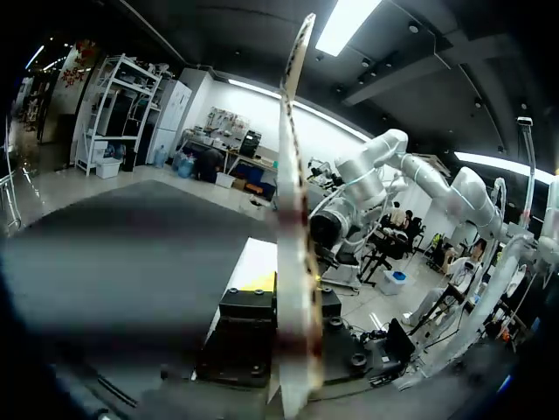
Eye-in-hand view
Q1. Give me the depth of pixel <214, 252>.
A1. 0.40 metres.

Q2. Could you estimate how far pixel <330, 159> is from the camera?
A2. 4.78 metres.

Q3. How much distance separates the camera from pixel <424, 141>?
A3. 3.87 metres.

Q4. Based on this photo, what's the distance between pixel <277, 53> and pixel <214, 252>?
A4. 4.37 metres.

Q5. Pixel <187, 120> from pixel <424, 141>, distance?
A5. 6.47 metres.

